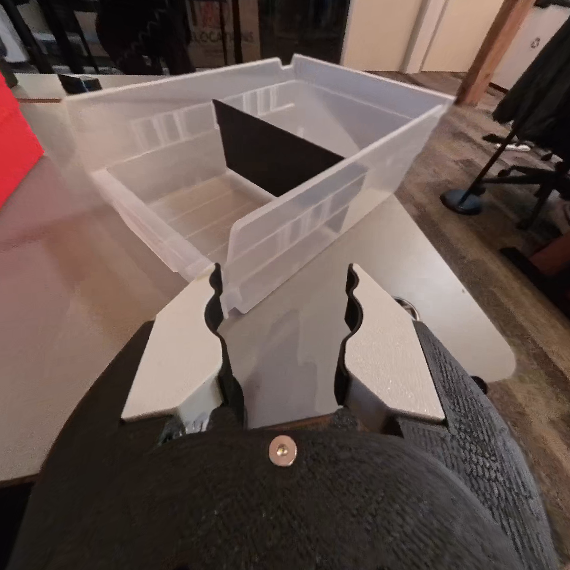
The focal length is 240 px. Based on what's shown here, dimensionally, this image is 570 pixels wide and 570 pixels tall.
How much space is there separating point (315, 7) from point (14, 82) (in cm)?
383.9

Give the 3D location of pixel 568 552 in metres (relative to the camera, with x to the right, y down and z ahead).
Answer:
(0.737, 0.695, 0.623)

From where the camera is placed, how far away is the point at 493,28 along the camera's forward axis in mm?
2244

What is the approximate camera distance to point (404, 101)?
0.248m

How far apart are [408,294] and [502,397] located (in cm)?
99.0

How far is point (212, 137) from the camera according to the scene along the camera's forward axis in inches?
11.35

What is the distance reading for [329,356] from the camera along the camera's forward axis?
18.0 centimetres

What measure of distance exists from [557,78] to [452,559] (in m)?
1.844

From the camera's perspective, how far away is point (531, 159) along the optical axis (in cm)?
197.0

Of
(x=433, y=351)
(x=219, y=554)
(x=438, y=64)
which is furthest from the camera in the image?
(x=438, y=64)

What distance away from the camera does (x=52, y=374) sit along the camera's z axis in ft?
0.538

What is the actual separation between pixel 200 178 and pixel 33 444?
0.926ft

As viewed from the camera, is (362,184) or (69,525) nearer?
(69,525)

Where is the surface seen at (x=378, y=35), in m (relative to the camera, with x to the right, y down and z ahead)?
(1.207, -3.216, 3.082)

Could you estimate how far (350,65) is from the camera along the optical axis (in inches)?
128.32

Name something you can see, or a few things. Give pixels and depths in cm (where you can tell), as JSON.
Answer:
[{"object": "black divider", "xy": [271, 157], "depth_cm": 24.6}, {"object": "clear bin", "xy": [308, 215]}]

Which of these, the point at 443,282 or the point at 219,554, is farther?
the point at 443,282

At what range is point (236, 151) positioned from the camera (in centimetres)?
28.3
